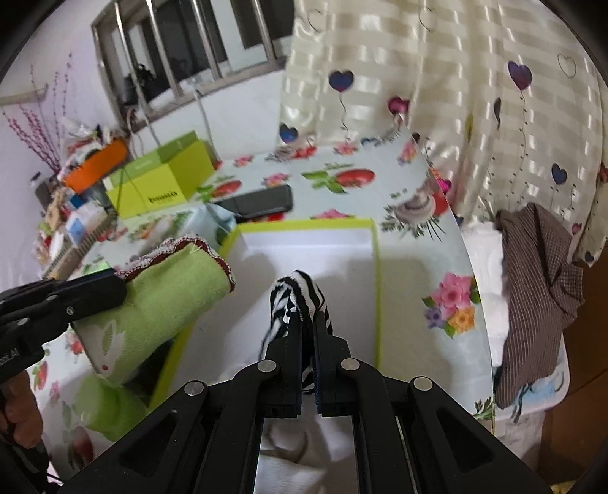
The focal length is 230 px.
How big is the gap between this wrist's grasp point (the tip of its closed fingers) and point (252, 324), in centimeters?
8.8

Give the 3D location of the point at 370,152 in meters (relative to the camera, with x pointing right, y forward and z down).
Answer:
(0.130, 0.406, -0.203)

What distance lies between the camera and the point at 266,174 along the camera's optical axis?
1.427 feet

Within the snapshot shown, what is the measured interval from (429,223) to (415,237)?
0.022 meters

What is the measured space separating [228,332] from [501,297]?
0.428 metres

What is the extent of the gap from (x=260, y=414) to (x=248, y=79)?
555 mm

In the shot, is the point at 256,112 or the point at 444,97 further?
the point at 256,112

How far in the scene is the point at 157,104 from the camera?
472mm

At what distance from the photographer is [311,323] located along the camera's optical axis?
108mm

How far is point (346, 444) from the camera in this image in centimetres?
11.7

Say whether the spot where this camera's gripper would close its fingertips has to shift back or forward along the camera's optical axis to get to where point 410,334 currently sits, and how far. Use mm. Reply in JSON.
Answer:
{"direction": "forward", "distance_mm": 34}

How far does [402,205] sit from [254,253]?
19.0cm

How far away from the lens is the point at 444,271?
179mm

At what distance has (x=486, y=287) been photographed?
0.322m

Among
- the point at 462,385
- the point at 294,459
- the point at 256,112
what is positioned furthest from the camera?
the point at 256,112

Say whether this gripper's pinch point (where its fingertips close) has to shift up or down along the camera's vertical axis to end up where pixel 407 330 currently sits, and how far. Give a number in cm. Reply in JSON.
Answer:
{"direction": "down", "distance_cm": 2.1}

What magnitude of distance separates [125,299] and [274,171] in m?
0.391

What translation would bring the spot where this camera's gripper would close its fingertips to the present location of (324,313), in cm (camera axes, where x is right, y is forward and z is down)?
(0.9, -1.6, -0.9)

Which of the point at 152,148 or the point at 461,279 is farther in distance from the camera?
the point at 152,148

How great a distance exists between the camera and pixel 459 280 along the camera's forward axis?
0.161m

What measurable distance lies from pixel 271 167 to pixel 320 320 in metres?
0.424

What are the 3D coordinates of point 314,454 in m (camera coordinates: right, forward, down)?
(0.008, 0.114, 0.129)

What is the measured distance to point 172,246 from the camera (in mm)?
137

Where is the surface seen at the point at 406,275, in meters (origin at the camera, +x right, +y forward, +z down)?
(0.096, 0.202, 0.016)

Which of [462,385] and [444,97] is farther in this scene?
[444,97]

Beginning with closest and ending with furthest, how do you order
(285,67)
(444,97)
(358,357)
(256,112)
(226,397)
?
1. (226,397)
2. (358,357)
3. (444,97)
4. (285,67)
5. (256,112)

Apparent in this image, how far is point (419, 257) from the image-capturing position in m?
0.208
